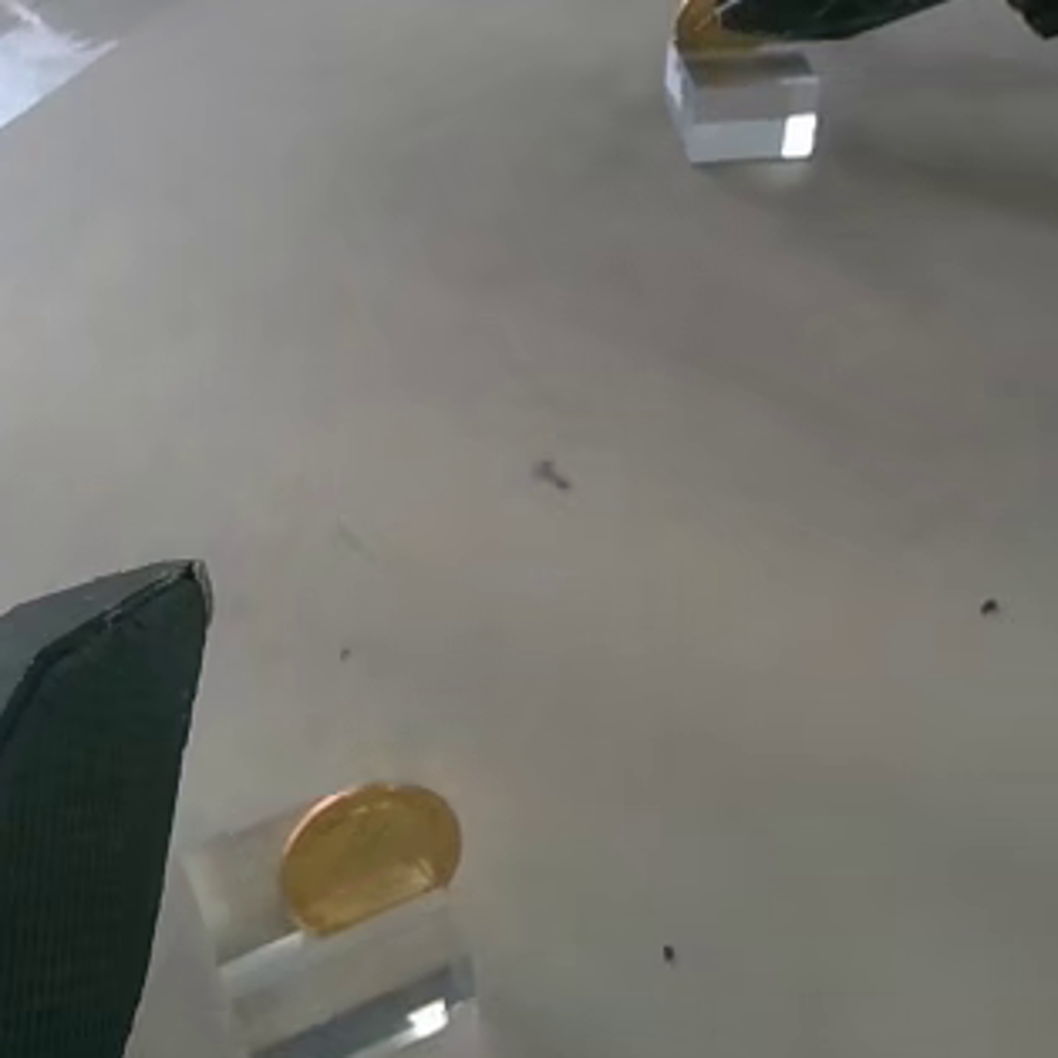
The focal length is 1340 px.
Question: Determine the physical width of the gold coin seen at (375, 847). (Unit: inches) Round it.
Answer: about 1 inch

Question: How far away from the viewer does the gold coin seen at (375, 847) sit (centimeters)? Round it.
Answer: about 17 centimeters

